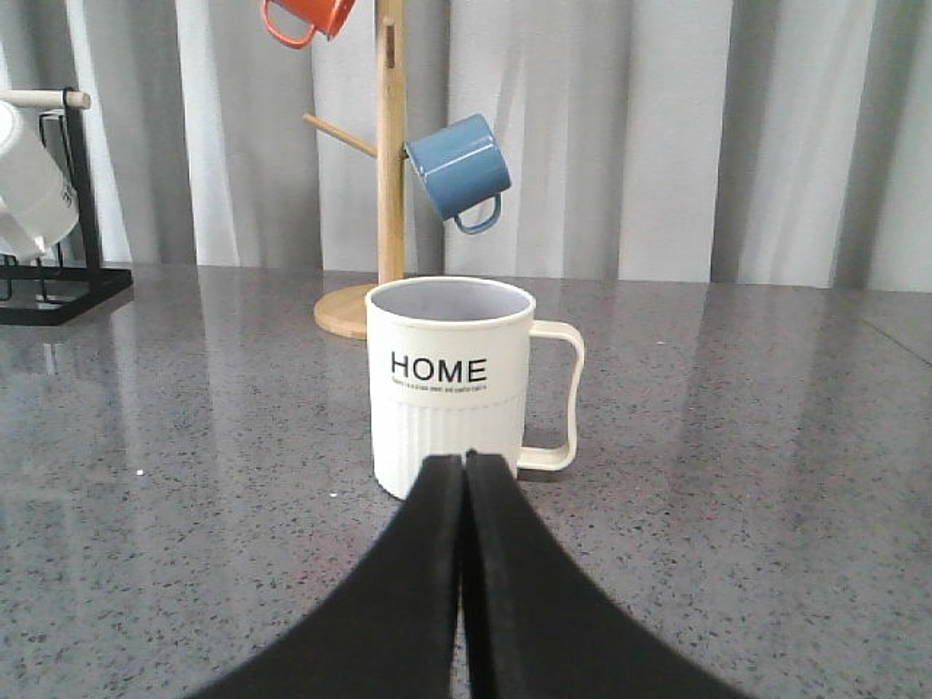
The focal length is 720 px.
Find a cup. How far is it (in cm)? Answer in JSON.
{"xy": [457, 160], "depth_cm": 56.3}
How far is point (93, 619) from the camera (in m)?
0.276
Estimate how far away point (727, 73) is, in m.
0.698
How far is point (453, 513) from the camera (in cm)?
9.2
